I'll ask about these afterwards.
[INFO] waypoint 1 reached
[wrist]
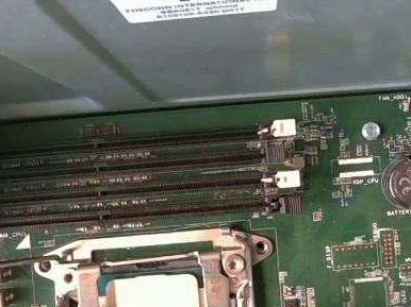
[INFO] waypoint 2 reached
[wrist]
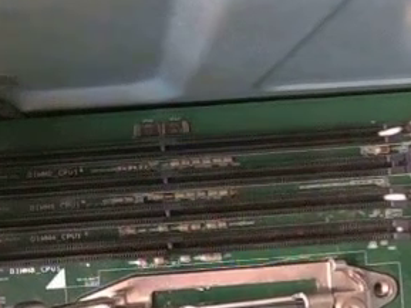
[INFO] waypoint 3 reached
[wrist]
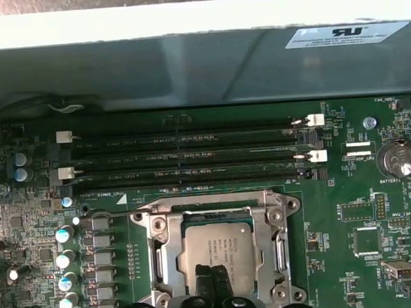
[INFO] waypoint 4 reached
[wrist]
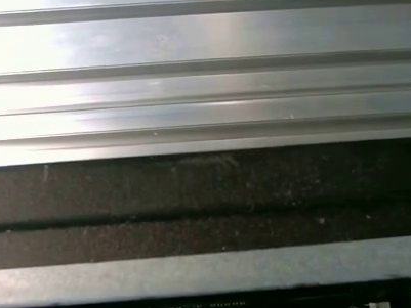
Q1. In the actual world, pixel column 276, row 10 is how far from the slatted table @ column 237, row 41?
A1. Approximately 3.1 cm.

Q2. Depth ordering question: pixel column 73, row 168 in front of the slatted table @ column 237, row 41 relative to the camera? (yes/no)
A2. Yes.

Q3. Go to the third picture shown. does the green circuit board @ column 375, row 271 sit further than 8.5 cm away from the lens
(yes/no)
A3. Yes.

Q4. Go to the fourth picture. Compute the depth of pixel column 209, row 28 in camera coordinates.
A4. Looks like 25.0 cm.

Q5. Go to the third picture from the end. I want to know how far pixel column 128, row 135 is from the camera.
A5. Depth: 17.9 cm.

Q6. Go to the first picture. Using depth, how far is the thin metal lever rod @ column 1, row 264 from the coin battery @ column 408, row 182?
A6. About 17.2 cm, straight-line.

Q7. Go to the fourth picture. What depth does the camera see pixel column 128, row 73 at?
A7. I'd say 24.8 cm.

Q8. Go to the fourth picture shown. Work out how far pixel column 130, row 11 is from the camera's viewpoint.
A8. Its depth is about 25.5 cm.

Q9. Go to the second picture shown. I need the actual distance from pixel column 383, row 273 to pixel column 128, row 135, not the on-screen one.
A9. 9.3 cm

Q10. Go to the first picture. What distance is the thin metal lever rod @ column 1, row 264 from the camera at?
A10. About 17.6 cm from the camera.

